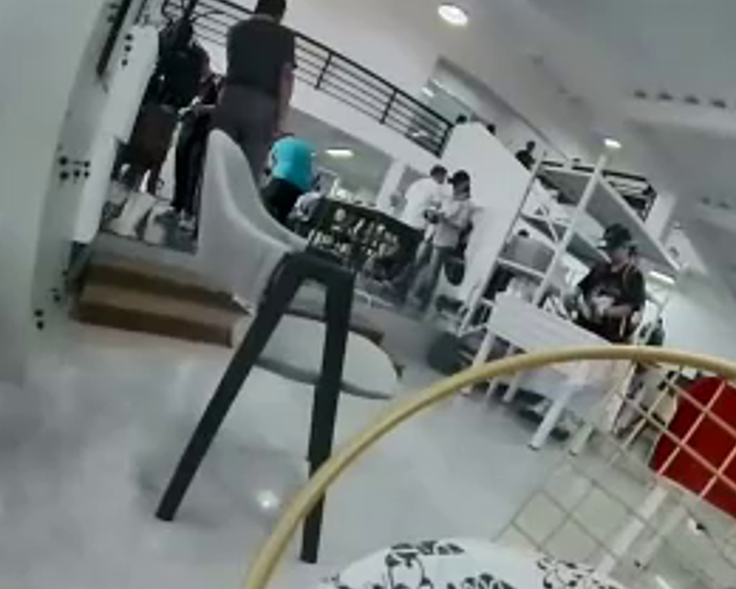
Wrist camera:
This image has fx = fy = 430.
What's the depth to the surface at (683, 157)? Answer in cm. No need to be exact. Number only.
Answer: 361
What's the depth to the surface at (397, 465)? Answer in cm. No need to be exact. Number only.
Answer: 148
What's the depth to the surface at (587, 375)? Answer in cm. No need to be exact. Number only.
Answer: 224
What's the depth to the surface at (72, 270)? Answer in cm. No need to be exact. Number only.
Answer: 191
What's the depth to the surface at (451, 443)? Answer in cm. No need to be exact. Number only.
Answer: 192
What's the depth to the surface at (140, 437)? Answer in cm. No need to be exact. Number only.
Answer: 104
